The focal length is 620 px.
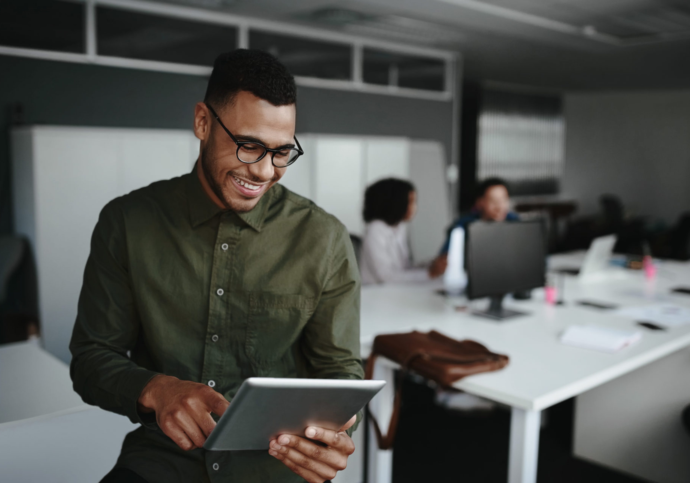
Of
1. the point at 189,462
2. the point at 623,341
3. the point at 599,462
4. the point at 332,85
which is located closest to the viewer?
the point at 189,462

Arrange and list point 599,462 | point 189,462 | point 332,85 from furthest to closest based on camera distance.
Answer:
point 332,85, point 599,462, point 189,462

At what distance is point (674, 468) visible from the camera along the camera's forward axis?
9.75 ft

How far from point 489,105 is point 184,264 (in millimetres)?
9531

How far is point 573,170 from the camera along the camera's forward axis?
12.2 m

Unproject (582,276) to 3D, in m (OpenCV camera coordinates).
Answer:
(1.53, 0.23, 4.02)

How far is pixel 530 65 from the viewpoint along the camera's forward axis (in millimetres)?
8133

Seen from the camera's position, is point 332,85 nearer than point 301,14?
No

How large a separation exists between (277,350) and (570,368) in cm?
122

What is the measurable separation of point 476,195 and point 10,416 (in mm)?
3268

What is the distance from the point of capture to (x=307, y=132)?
20.2ft

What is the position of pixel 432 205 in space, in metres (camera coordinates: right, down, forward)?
(1.01, -0.41, 7.28)

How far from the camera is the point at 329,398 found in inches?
45.9

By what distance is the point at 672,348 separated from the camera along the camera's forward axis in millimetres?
2631

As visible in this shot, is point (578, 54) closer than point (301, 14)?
No

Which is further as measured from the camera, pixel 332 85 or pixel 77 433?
pixel 332 85

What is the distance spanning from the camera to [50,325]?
2316 mm

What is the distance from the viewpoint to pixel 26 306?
376cm

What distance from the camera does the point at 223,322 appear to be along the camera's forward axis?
4.96ft

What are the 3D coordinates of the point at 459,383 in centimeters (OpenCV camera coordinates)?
(39, 48, 213)

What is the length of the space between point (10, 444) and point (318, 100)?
513 centimetres

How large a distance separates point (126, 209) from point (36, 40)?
142 inches

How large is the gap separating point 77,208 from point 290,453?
6.45ft
